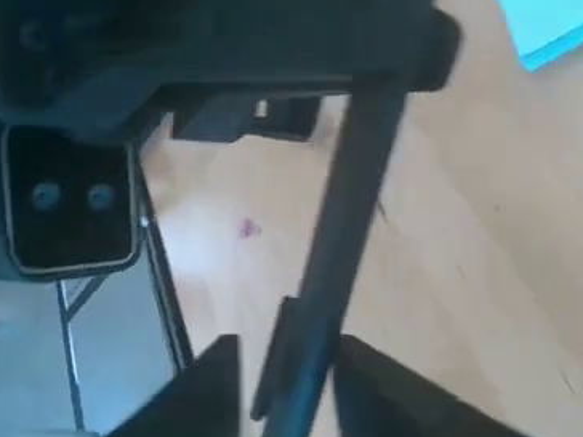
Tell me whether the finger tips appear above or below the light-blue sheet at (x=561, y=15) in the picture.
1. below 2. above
1.
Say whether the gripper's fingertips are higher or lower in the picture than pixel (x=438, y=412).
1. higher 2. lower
1.
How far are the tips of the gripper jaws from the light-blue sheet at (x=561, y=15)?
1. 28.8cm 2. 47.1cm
1.
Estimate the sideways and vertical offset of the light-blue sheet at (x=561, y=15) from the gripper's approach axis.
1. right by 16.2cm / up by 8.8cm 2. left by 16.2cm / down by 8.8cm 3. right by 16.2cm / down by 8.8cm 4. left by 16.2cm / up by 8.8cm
1.
